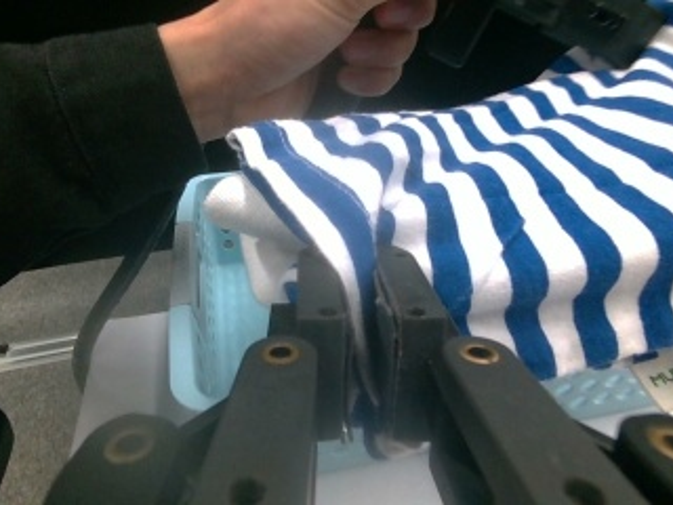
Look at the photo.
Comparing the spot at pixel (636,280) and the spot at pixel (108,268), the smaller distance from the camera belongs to the spot at pixel (636,280).
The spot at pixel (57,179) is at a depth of 18.7 cm.
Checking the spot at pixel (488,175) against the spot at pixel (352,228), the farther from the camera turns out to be the spot at pixel (488,175).
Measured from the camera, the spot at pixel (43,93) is 17.3 cm away.
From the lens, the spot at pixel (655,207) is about 14.4 cm away.
